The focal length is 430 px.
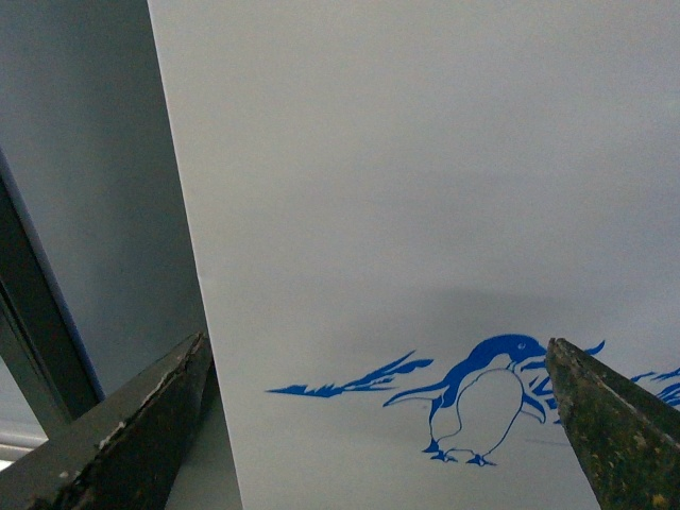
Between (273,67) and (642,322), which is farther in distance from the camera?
(642,322)

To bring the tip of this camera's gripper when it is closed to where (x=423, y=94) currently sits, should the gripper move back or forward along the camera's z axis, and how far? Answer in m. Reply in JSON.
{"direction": "forward", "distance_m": 0.081}

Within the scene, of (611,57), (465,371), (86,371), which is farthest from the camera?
(86,371)

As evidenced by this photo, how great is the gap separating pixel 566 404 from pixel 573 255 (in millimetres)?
141

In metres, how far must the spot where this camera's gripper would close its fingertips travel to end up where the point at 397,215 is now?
0.121

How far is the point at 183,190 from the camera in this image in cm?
22.1

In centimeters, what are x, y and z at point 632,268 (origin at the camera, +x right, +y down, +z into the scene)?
(14.7, 0.4, 21.1)

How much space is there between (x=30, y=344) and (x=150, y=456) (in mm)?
417

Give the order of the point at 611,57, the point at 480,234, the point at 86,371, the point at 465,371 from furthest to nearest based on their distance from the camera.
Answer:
the point at 86,371, the point at 465,371, the point at 480,234, the point at 611,57

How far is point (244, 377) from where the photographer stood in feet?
0.954

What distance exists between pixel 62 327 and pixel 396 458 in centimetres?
35.0

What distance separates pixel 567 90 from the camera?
17.5 cm

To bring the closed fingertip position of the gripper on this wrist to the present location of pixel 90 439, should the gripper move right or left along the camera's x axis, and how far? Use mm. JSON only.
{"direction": "left", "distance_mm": 47}

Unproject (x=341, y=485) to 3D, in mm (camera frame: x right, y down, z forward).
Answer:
(2, 175, 329)

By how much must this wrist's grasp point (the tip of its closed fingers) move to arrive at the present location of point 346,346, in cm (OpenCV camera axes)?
(-0.4, 3.1, 15.9)

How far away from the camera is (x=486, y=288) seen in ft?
0.744

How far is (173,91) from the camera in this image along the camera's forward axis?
0.641ft

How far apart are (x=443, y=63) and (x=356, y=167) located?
0.191 ft

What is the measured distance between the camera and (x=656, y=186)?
190 millimetres

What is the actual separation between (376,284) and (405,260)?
22 millimetres

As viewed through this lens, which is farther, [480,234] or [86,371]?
[86,371]

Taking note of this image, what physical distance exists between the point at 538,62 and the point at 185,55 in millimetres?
149

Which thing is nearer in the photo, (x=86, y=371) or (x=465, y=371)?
(x=465, y=371)

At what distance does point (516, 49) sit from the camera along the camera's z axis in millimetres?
169

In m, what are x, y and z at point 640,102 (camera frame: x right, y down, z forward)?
(0.124, -0.066, 0.173)

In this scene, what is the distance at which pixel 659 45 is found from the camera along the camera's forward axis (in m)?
0.161

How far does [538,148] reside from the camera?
188mm
